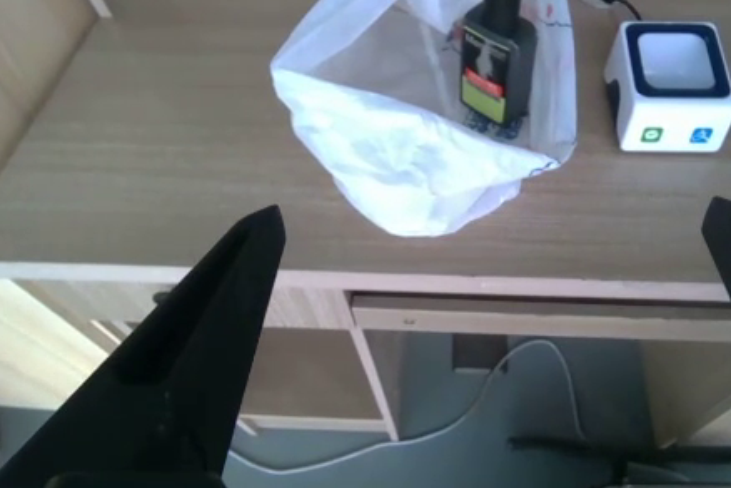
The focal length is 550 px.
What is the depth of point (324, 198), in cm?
48.5
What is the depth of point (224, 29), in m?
0.615
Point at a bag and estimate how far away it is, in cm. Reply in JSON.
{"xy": [424, 161], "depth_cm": 39.3}
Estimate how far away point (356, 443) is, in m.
1.057
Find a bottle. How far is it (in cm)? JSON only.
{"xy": [498, 32], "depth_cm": 45.5}
